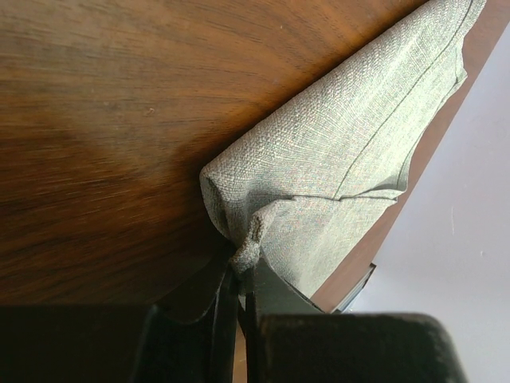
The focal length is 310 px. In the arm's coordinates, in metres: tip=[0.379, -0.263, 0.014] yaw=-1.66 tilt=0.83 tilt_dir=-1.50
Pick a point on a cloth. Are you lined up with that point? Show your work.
Cloth: pixel (300, 187)
Where the gripper would land, going straight down: (235, 240)
Gap right in the picture ≈ 0.047 m
Gap up in the picture ≈ 0.005 m
Picture right, in the arm's axes = (cos(yaw), sin(yaw)) = (cos(-1.66), sin(-1.66)) = (-0.089, -0.996)
Picture up, in the arm's axes = (-sin(yaw), cos(yaw)) = (0.996, -0.089)
Move = gap right × picture right + gap up × picture up = 0.047 × (-0.089, -0.996) + 0.005 × (0.996, -0.089) = (0.001, -0.047) m
Goal = tip + move = (0.379, -0.263) + (0.001, -0.047) = (0.380, -0.310) m
Length of the move = √(0.001² + (-0.047)²) = 0.047 m
Lined up (within 0.02 m)? 0.047 ≥ 0.02, so no
